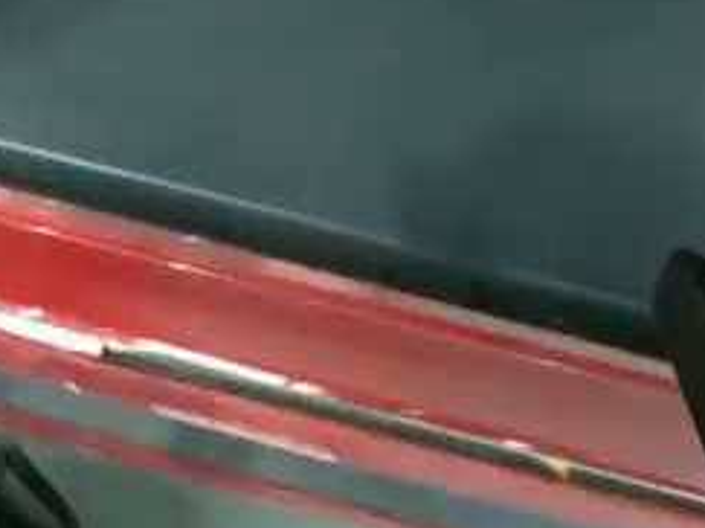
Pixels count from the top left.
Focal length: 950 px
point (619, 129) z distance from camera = 0.225 m.
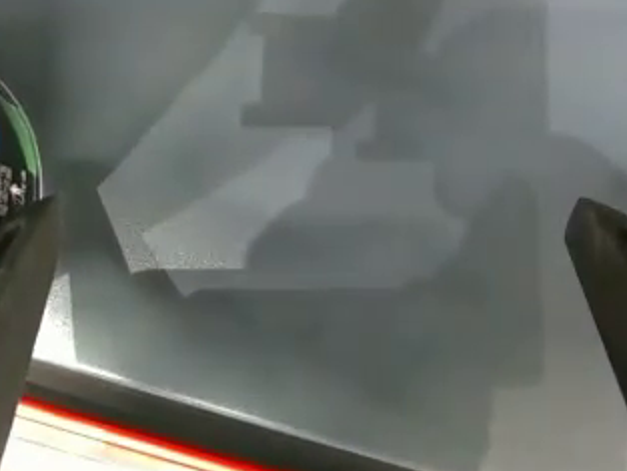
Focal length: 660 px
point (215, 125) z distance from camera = 0.149 m.
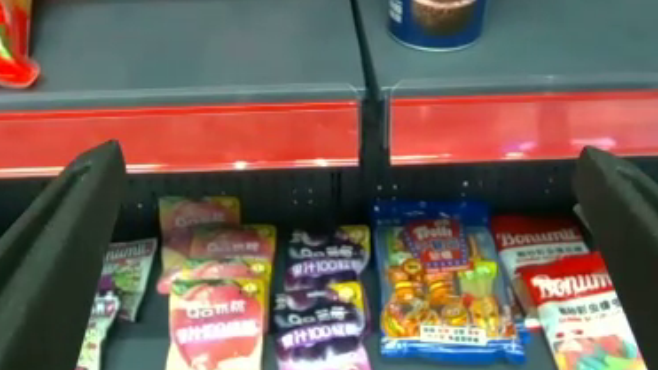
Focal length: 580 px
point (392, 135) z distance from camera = 0.357 m.
